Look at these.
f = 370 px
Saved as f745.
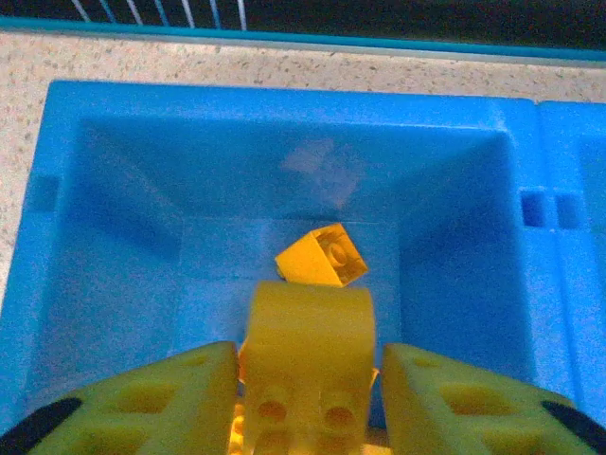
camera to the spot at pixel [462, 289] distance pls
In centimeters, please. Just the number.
13.6

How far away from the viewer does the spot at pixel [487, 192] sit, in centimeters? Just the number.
12.0

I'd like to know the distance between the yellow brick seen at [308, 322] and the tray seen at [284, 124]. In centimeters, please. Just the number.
5.9

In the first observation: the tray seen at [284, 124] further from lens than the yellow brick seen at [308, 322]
yep

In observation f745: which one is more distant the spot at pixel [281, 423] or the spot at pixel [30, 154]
spot at pixel [30, 154]

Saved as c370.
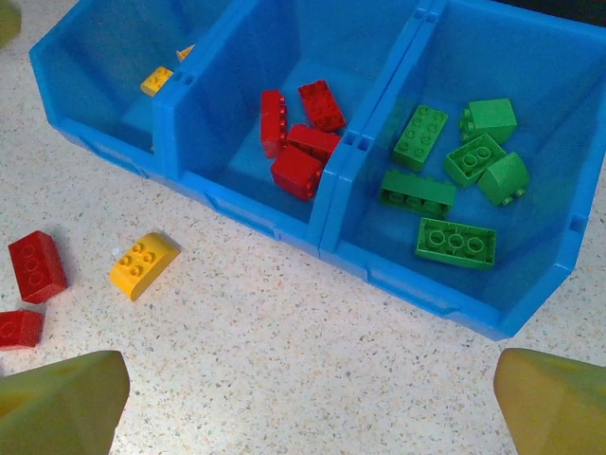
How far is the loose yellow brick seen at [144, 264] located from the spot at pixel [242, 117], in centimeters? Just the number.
17.5

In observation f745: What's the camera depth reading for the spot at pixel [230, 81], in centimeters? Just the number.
24.0

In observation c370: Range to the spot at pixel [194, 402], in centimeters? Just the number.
30.9

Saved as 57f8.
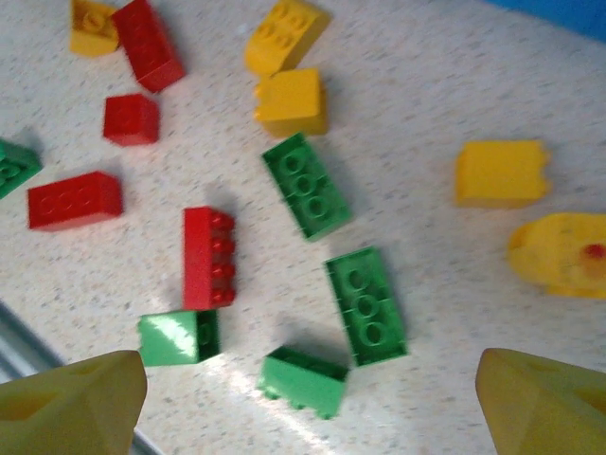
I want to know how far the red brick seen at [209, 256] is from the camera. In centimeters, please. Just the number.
22.6

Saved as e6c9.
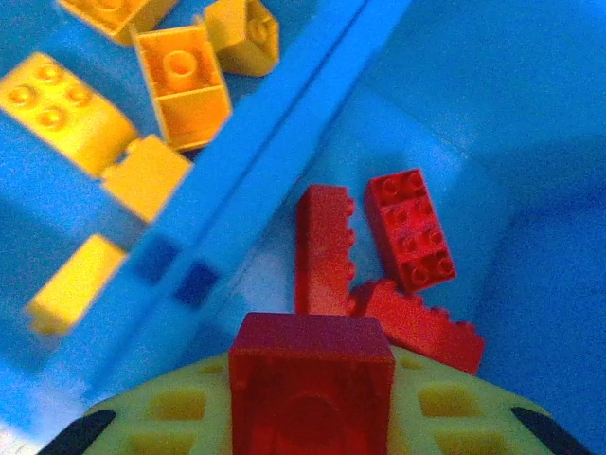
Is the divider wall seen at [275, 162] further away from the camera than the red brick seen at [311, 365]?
yep

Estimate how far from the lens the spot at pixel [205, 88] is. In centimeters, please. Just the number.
17.3

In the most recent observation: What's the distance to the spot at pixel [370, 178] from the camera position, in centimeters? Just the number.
21.7

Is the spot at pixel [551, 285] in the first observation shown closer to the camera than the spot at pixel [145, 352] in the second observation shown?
yep

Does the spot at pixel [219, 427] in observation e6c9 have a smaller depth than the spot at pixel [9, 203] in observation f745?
yep

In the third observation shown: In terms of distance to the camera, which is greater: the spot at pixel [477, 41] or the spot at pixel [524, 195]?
spot at pixel [477, 41]

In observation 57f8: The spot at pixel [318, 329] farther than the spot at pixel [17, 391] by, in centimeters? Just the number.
16.7

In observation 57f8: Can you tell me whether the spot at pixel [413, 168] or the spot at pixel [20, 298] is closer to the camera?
spot at pixel [413, 168]

